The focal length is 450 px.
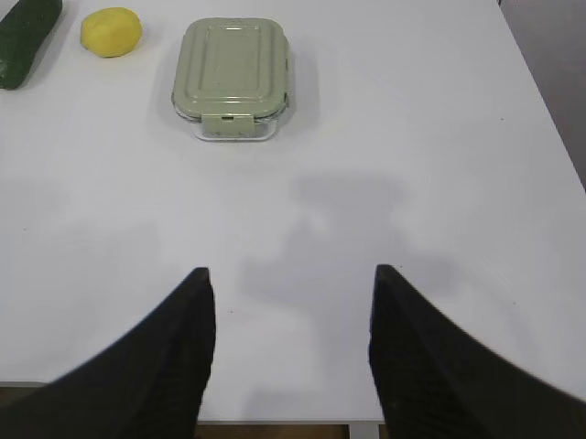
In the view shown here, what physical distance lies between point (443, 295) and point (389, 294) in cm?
27.8

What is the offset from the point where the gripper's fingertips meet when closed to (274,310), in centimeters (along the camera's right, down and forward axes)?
(-1.5, 5.8, 22.7)

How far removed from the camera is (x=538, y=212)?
0.408 metres

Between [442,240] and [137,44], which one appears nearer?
[442,240]

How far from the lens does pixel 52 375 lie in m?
0.318

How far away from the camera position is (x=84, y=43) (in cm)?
49.0

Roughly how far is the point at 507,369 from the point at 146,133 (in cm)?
43.0

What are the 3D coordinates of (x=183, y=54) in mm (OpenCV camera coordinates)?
(-107, -143, 435)

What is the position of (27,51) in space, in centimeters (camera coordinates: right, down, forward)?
(-28.3, -16.1, 48.1)

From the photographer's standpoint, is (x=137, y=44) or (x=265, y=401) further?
(x=137, y=44)

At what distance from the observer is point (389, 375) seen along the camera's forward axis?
10.5 centimetres

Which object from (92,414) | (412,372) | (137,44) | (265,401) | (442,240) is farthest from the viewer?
(137,44)

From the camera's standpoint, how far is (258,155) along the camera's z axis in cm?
43.6

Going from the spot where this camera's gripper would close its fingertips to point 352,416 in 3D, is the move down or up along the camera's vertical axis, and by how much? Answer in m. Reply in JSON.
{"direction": "down", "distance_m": 0.120}

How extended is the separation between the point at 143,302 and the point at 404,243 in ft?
0.715

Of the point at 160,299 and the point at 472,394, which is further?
the point at 160,299

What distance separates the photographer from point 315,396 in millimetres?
314

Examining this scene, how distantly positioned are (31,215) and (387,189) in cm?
31.6

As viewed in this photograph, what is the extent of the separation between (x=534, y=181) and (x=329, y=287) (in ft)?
0.747

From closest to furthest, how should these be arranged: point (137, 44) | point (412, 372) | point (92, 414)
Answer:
1. point (92, 414)
2. point (412, 372)
3. point (137, 44)

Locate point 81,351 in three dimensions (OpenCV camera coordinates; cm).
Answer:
(-15.4, 10.8, 32.7)

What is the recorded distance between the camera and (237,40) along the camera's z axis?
0.441 meters

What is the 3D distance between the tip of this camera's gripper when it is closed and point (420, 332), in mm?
43

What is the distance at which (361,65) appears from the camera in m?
0.513

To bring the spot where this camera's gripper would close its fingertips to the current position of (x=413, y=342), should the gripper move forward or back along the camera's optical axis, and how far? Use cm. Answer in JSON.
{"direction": "back", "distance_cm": 3.4}

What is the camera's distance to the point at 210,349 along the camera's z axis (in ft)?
0.373

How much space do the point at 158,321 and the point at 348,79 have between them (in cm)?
44.9
